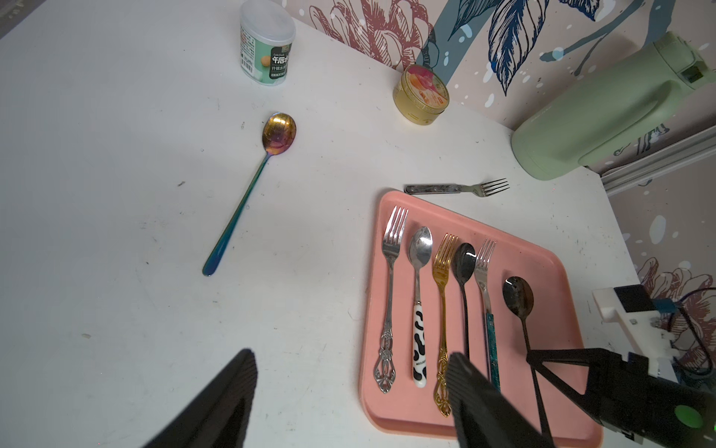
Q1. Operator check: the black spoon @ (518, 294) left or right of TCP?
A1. right

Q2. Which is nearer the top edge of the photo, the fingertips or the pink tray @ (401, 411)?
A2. The fingertips

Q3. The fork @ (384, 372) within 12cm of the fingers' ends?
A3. No

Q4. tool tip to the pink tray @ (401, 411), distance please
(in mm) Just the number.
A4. 233

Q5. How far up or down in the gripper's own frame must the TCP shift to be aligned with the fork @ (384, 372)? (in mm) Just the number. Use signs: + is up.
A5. -177

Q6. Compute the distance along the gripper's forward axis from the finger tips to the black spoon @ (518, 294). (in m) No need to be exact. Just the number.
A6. 0.23

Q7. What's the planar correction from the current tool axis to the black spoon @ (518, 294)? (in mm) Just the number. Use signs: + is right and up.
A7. [250, -179]

